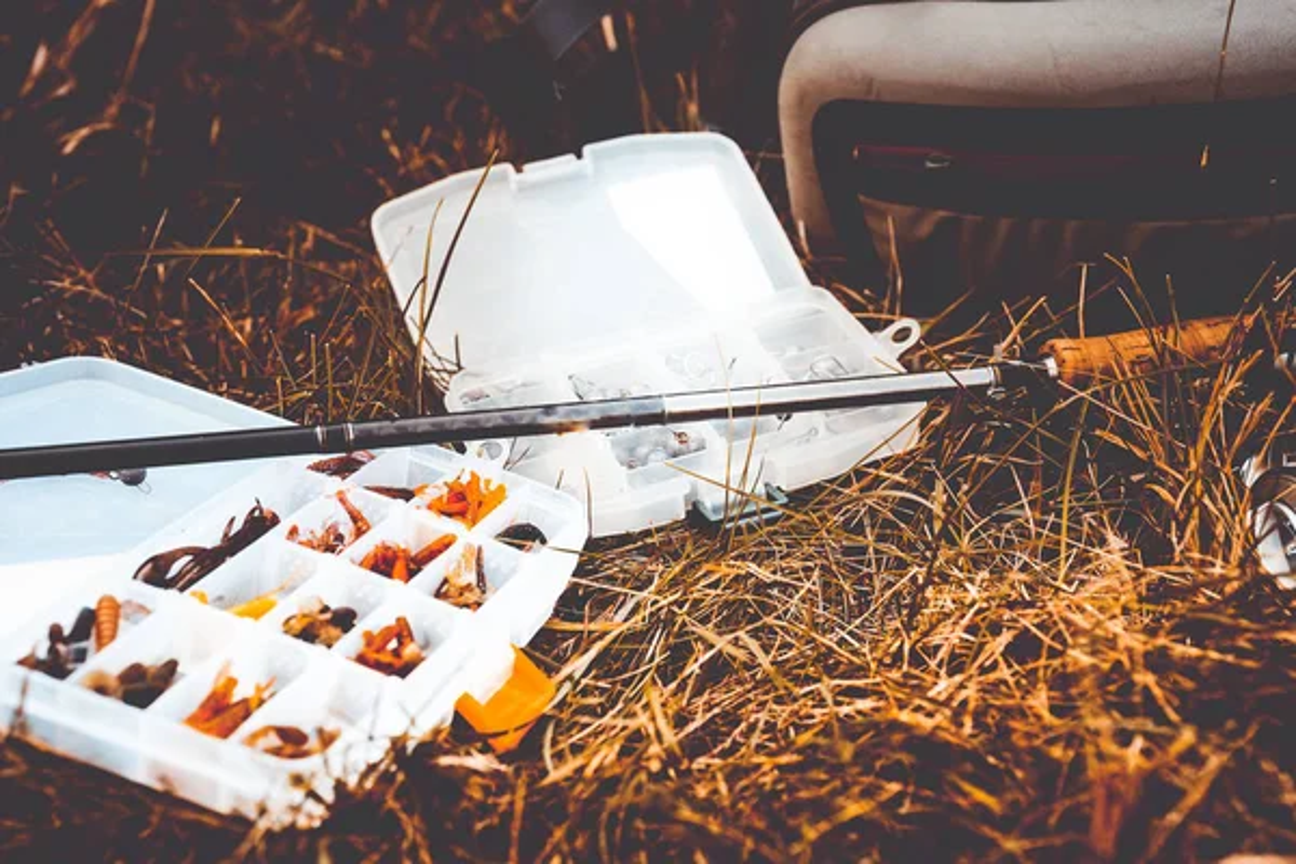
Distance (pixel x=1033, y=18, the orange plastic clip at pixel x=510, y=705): 271 mm
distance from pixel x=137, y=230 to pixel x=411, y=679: 309 mm
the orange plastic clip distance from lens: 483 mm
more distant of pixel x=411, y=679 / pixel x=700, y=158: pixel x=700, y=158
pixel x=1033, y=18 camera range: 545 mm
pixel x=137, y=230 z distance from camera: 691 mm
